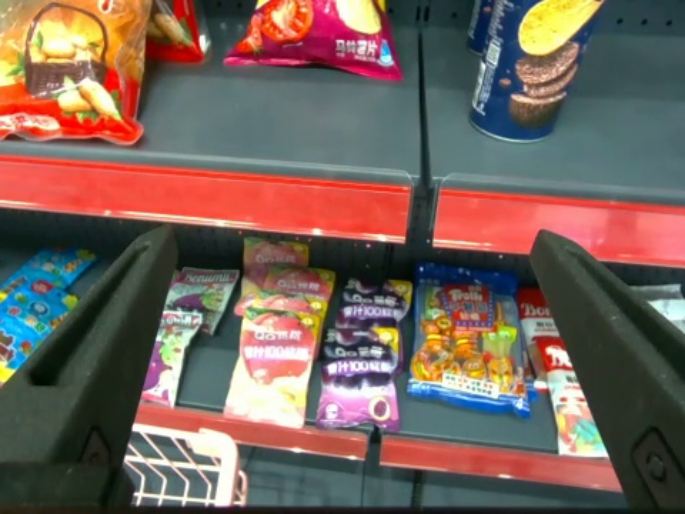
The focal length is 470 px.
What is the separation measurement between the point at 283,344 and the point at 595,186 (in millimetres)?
461

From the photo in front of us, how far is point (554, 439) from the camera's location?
63.4 cm

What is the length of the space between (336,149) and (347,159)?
0.017 m

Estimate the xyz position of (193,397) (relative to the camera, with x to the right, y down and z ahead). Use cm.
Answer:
(-20.8, 19.6, 64.5)

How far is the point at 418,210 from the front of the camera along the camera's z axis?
34.4cm

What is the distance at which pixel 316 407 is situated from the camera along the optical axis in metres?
0.641

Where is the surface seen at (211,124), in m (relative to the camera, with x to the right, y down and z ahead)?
(-0.106, -0.107, 0.377)

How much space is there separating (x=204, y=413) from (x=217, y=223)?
38.7 cm

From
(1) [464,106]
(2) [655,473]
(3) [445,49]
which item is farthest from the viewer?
(3) [445,49]

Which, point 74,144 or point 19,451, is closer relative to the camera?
point 19,451

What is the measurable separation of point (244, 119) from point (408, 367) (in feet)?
1.417

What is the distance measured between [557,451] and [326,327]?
0.354 meters

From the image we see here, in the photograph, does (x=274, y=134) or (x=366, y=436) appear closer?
(x=274, y=134)

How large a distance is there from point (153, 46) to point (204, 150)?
19.6 centimetres

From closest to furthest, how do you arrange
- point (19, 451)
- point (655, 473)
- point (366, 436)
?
point (19, 451) < point (655, 473) < point (366, 436)

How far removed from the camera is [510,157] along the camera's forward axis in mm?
356

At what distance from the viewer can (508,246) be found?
1.103 feet

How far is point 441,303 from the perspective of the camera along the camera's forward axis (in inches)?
28.51

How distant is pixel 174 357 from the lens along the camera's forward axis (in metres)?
0.657

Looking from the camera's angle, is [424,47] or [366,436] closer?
[424,47]

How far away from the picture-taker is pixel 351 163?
1.117 feet

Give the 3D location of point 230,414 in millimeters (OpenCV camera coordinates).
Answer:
(-153, 215, 630)

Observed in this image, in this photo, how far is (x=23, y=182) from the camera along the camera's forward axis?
363mm
